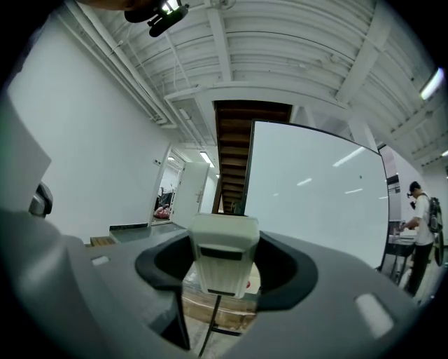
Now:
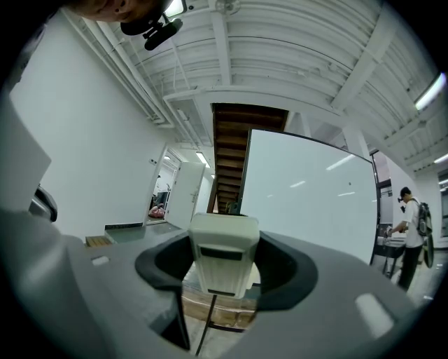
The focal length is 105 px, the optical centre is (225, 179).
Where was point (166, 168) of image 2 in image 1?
[171, 169]
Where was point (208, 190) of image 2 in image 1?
[213, 190]
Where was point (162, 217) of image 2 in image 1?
[167, 218]
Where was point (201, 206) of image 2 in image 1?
[206, 206]
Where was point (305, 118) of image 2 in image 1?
[310, 111]
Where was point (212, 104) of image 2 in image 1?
[214, 102]
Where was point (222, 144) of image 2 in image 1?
[226, 142]
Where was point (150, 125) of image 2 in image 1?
[153, 126]
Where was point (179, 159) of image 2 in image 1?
[183, 159]
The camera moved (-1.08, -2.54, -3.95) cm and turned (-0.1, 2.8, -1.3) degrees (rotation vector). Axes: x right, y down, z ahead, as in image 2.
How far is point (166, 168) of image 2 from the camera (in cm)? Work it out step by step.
Same point in image 1: (171, 169)
Lens distortion: small
Without the rotation = (171, 169) rotated by (0.1, -2.8, 1.3) degrees = (165, 167)
Shift in x = 165 - 166 = -1 px, too small to triangulate
Depth ~ 348.8 cm
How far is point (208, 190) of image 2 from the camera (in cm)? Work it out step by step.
Same point in image 1: (213, 190)
Lens distortion: small
Without the rotation = (213, 190) rotated by (0.1, -2.8, 1.3) degrees = (208, 190)
Shift in x = 208 - 208 = 0 px, too small to triangulate
Depth ~ 434.4 cm
